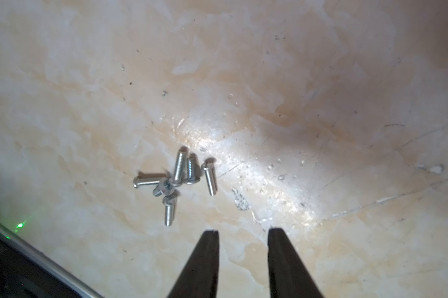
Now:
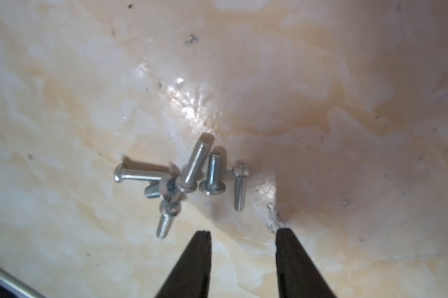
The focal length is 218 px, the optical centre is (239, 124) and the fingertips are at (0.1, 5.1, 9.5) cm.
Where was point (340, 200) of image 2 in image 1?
[277, 176]
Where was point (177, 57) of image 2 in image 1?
[158, 105]
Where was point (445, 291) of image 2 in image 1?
[383, 239]
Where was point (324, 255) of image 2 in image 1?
[281, 222]
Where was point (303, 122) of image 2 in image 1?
[237, 127]
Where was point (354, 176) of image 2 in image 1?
[280, 157]
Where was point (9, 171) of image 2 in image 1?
[74, 195]
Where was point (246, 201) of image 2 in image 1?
[217, 189]
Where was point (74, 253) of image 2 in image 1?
[115, 251]
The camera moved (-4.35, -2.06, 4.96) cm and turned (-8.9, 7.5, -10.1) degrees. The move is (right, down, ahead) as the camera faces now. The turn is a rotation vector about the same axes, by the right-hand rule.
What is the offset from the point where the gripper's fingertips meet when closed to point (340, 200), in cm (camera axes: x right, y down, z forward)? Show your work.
In image 1: (277, 176)
Lens distortion: small
Without the rotation = (277, 176) rotated by (8.9, -7.5, 10.1) degrees = (241, 144)
Parallax in x = 241 − 340 = -99 px
Pixels from centre = 241 − 239 = 2 px
Depth = (focal length × move right − pixels from centre × move ahead) / parallax = (218 × (-4.35) − 2 × 4.96) / (-99) = (-948.3 − 9.92) / (-99) = -958.22 / (-99) = 9.7 cm
Right of the camera ≈ 4.5 cm
Down from the camera ≈ 3.2 cm
From the fingertips = (right, down, depth) − fingertips = (4.5, 3.2, 9.7) − (0.1, 5.1, 9.5) = (4.4, -1.9, 0.2) cm
Between the fingers? maybe
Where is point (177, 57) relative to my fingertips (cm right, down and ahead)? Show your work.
In image 1: (158, 105)
Lens distortion: small
Without the rotation = (158, 105) rotated by (8.9, -7.5, 10.1) degrees = (129, 50)
Parallax in x = 129 − 177 = -48 px
Pixels from centre = 129 − 239 = -110 px
Depth = (focal length × move right − pixels from centre × move ahead) / parallax = (218 × (-4.35) − (-110) × 4.96) / (-48) = (-948.3 − (-545.6)) / (-48) = -402.7 / (-48) = 8.4 cm
Right of the camera ≈ -2.4 cm
Down from the camera ≈ -2.4 cm
From the fingertips = (right, down, depth) − fingertips = (-2.4, -2.4, 8.4) − (0.1, 5.1, 9.5) = (-2.5, -7.5, -1.1) cm
Between the fingers? no
